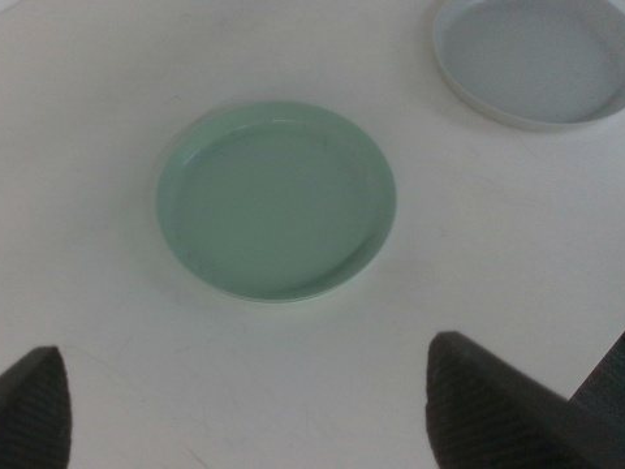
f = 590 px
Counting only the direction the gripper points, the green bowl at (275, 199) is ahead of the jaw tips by 35.9 centimeters.
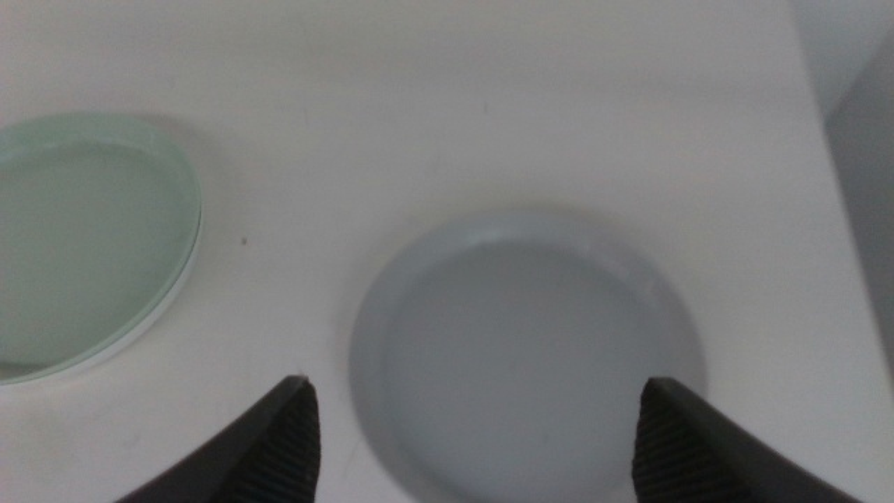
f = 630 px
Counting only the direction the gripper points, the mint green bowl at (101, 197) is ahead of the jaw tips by 28.3 centimeters.
